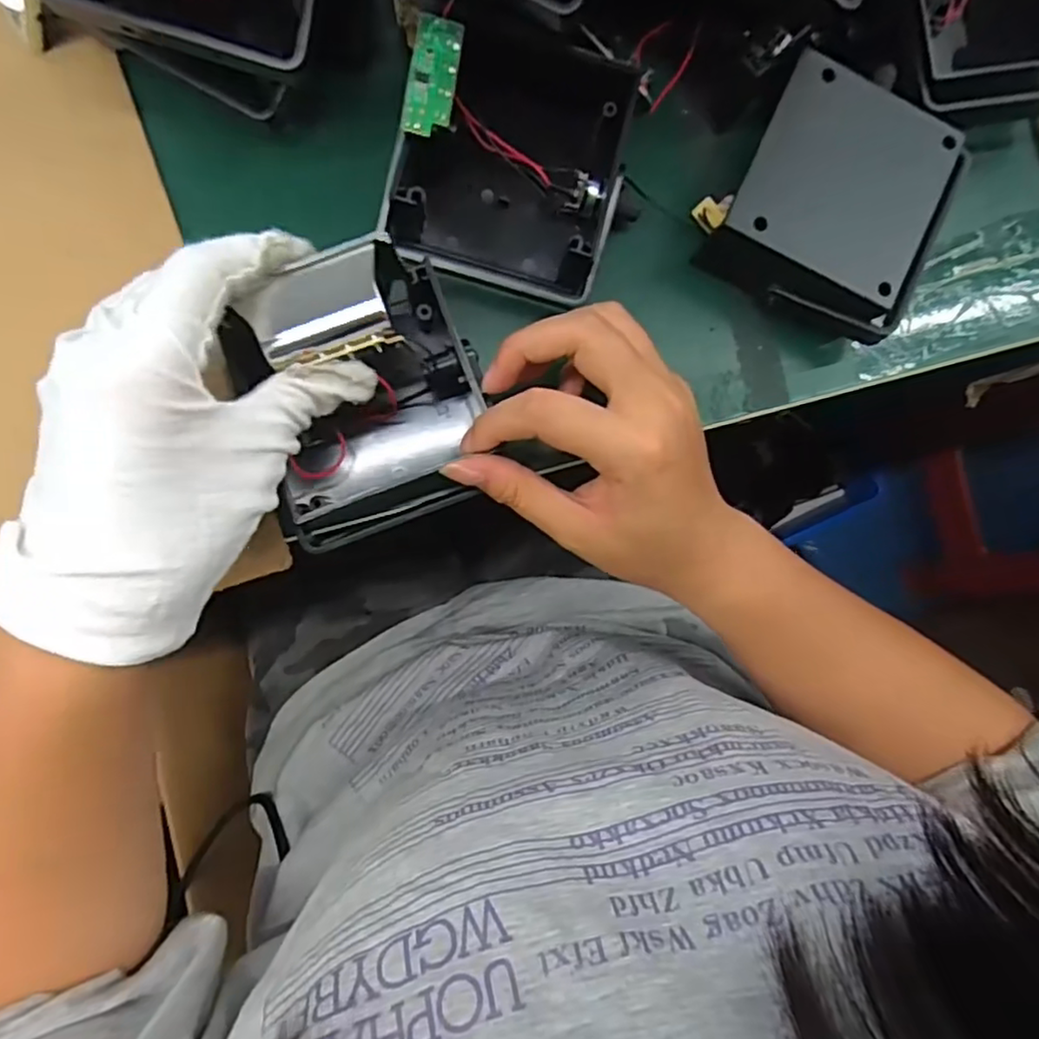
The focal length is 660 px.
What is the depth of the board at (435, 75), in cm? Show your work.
Edge pixels: (442, 17), (421, 136)
Actual span ≈ 4.6 cm
Span in the image = √((442 - 421)² + (136 - 17)²) = 121 px
Distance = focal length × actual span / span in the image = 660 × 4.6 / 121 = 25.1 cm
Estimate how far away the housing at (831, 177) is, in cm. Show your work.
Edge pixels: (886, 89), (773, 303)
Actual span ≈ 10.8 cm
Span in the image = √((886 - 773)² + (303 - 89)²) = 242 px
Distance = focal length × actual span / span in the image = 660 × 10.8 / 242 = 29.5 cm
